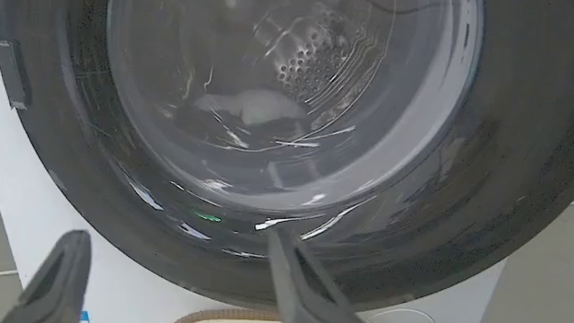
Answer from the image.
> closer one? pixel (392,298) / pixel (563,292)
pixel (392,298)
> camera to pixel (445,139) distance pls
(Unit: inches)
19.0
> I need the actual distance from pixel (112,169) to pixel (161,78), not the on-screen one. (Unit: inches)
4.3
